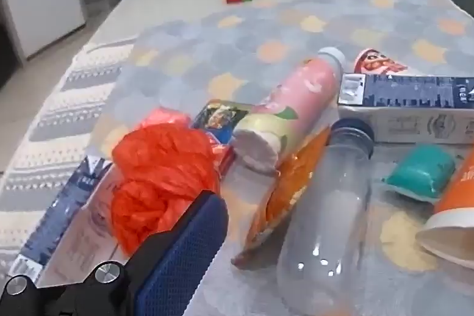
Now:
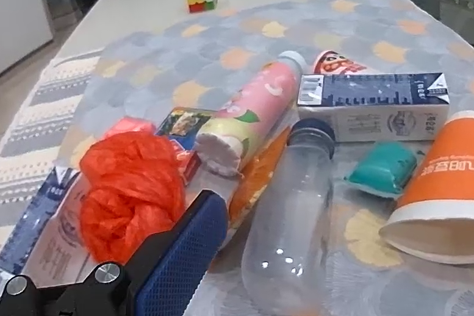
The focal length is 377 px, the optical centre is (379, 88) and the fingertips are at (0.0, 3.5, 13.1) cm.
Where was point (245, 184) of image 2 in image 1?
[283, 183]
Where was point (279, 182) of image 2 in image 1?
[317, 182]
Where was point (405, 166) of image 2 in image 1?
[444, 170]
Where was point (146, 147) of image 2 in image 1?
[181, 140]
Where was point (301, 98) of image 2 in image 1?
[342, 97]
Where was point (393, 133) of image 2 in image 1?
[432, 135]
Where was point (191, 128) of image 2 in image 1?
[228, 122]
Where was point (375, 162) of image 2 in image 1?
[414, 165]
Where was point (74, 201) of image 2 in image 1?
[106, 192]
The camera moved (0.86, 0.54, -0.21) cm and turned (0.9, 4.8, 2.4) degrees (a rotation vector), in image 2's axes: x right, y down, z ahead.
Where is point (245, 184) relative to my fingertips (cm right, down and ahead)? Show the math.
In image 1: (283, 183)
Lens distortion: too large to triangulate
Estimated depth ≈ 23.0 cm
Right of the camera ≈ -8.7 cm
Down from the camera ≈ 6.3 cm
Offset = (right, down, depth) − fingertips = (-8.7, 6.3, 23.0) − (0.0, 3.5, 13.1) = (-8.7, 2.8, 9.9) cm
Between the fingers? no
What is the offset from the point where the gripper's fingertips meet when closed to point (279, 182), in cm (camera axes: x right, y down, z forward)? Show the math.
In image 1: (317, 182)
Lens distortion: too large to triangulate
Estimated depth ≈ 23.7 cm
Right of the camera ≈ -6.6 cm
Down from the camera ≈ 6.2 cm
Offset = (right, down, depth) − fingertips = (-6.6, 6.2, 23.7) − (0.0, 3.5, 13.1) = (-6.6, 2.7, 10.6) cm
Between the fingers? no
